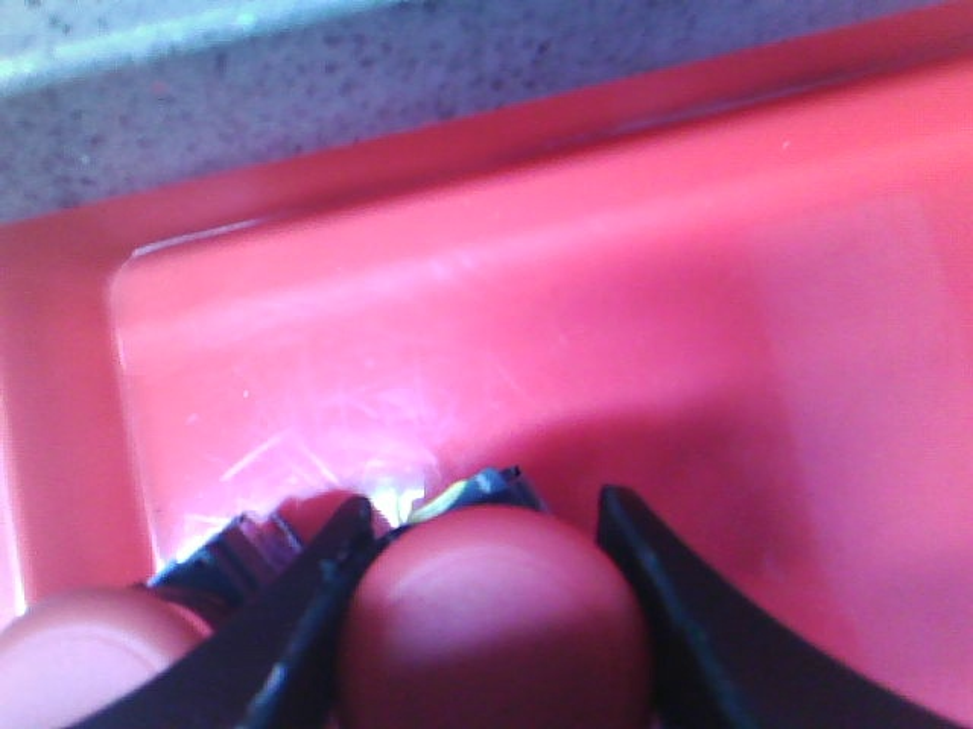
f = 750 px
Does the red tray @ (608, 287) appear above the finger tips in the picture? yes
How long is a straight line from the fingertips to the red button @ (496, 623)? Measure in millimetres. 35 millimeters
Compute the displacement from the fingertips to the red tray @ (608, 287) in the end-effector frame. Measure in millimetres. right: 27 millimeters, then up: 21 millimeters, then forward: 74 millimeters
